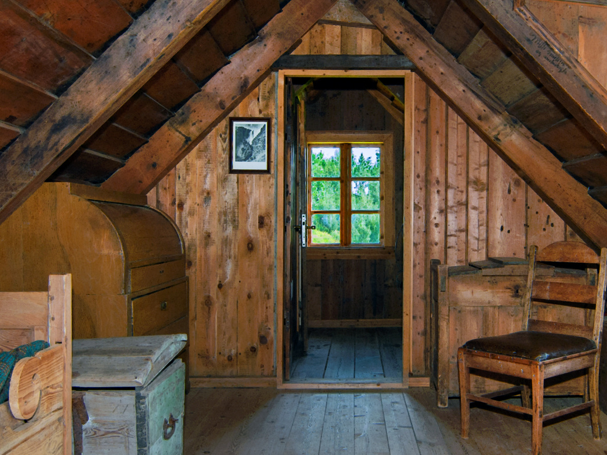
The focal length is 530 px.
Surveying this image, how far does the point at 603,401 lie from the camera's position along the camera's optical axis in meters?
2.72

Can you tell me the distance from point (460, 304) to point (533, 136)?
3.30ft

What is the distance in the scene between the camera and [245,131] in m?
3.38

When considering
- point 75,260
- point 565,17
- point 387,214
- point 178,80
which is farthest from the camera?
point 387,214

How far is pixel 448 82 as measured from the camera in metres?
2.98

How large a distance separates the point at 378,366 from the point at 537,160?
183cm

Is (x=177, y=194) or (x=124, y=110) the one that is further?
(x=177, y=194)

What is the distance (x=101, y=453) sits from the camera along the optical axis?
5.68 feet

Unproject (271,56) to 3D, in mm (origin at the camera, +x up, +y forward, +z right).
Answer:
(1012, 3189, -185)

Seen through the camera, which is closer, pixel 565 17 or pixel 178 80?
pixel 565 17

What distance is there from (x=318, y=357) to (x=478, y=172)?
1.89m

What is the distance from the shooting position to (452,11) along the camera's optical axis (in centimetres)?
262

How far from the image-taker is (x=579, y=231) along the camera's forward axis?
298 centimetres

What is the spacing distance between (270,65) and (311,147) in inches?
100

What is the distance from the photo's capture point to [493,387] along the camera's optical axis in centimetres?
289

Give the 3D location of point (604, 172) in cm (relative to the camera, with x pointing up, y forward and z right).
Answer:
(27, 249, 146)

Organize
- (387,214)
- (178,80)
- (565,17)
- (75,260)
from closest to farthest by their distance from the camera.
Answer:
(565,17), (75,260), (178,80), (387,214)

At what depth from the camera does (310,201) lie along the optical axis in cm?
574

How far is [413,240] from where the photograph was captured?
330 centimetres

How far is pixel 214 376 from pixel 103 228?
53.4 inches

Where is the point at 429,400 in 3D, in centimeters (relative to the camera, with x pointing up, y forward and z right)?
(-100, 303, 73)

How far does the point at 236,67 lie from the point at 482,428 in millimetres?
2391

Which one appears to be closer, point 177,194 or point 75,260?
point 75,260
